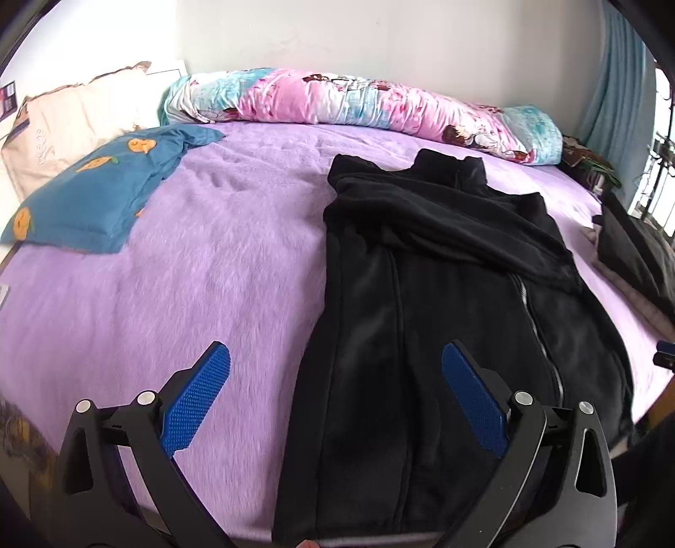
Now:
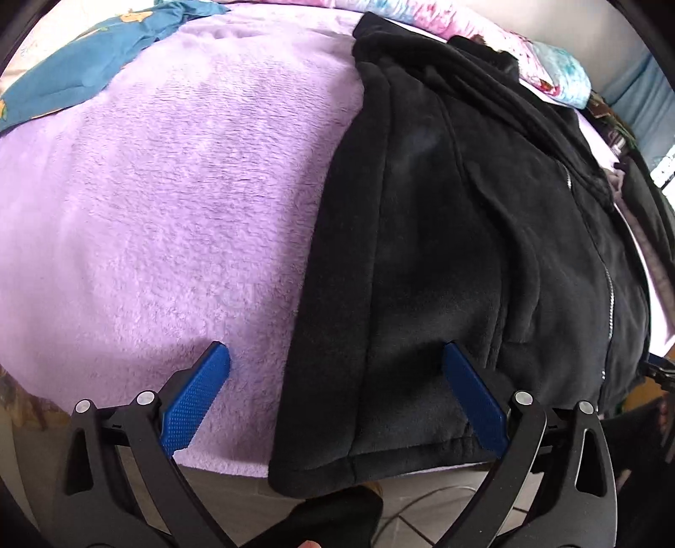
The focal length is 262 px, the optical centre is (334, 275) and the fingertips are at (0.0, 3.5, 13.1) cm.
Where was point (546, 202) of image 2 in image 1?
[487, 337]
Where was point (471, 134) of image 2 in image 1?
[417, 298]
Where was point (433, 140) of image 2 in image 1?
[379, 321]
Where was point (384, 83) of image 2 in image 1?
[338, 275]
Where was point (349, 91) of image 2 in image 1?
[317, 280]
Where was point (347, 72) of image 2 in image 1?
[317, 252]
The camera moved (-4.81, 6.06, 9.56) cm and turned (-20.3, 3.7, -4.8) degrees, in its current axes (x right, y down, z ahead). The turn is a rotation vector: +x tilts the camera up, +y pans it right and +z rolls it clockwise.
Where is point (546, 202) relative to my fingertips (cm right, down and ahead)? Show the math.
Same point in image 1: (487, 337)
Lens distortion: too large to triangulate
Depth by eye ≈ 18.4 cm
Right of the camera ≈ 20.6 cm
Down from the camera ≈ -7.1 cm
Offset = (right, down, depth) − fingertips = (20.6, -7.1, 18.4) − (0.0, 3.5, 13.1) = (20.6, -10.6, 5.3) cm
Between the fingers? no
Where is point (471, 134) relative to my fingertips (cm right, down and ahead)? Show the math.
Same point in image 1: (417, 298)
Lens distortion: too large to triangulate
Depth by eye ≈ 19.6 cm
Right of the camera ≈ 13.1 cm
Down from the camera ≈ -13.5 cm
Offset = (right, down, depth) − fingertips = (13.1, -13.5, 19.6) − (0.0, 3.5, 13.1) = (13.1, -17.0, 6.5) cm
Between the fingers? no
